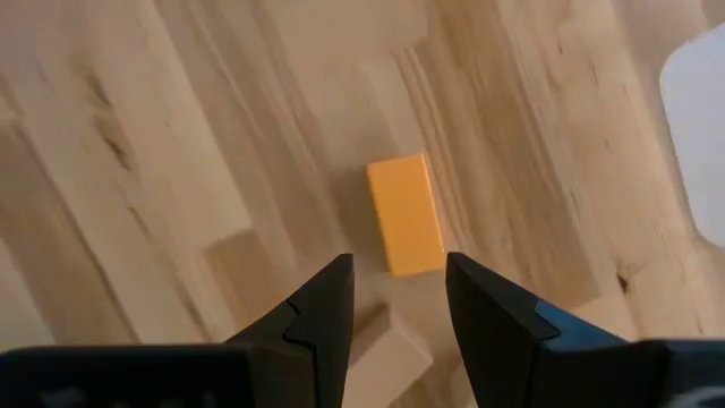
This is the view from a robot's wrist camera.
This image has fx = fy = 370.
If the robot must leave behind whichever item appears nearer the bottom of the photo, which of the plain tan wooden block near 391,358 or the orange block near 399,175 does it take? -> the orange block
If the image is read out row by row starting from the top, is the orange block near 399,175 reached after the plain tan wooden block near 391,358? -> no
